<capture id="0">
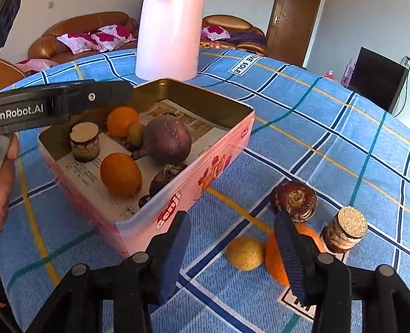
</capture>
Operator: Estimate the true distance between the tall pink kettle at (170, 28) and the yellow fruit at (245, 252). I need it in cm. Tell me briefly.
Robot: I'd say 37.9 cm.
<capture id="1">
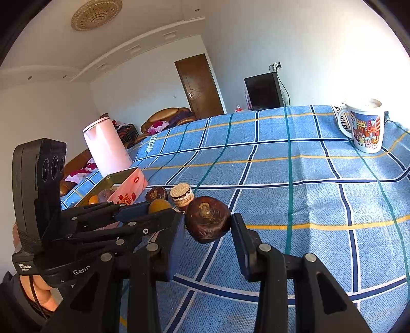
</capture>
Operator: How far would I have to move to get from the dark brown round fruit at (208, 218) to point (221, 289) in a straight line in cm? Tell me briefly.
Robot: About 7.3 cm apart.
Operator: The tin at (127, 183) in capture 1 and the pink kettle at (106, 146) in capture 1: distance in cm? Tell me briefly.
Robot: approx 27.4 cm
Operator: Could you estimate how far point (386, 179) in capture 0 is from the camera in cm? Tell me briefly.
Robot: 23.4 cm from the camera.
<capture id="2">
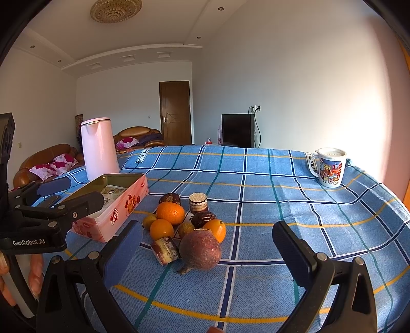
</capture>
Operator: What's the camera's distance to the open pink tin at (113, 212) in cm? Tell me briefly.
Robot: About 22.5 cm from the camera.
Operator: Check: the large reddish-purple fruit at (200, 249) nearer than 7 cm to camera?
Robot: no
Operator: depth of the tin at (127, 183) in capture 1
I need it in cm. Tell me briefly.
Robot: Roughly 29.6 cm.
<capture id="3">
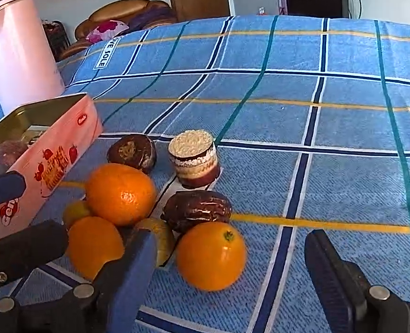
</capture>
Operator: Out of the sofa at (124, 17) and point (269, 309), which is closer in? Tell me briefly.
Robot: Point (269, 309), I think.
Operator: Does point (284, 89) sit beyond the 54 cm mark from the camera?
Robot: no
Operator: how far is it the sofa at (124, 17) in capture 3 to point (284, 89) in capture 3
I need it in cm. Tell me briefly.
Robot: roughly 368.2 cm
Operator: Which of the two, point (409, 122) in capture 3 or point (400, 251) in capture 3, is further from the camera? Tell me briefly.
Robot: The more distant is point (409, 122) in capture 3.
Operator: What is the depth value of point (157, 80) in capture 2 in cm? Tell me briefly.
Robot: About 368.2 cm.
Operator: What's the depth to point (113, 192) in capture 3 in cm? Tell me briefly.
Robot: It's 16.9 cm away.
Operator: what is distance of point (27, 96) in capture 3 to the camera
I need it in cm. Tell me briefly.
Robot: Estimated at 42.6 cm.
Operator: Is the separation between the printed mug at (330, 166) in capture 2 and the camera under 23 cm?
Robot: no
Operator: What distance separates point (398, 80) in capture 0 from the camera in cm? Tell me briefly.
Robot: Maybe 92.5 cm.
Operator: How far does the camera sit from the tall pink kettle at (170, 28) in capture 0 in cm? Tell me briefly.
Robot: Estimated at 33.3 cm.
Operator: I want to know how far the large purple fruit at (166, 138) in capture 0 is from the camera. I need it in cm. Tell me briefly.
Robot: It's about 18.6 cm away.
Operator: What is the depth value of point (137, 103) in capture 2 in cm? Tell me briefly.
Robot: Somewhere near 370.1 cm.
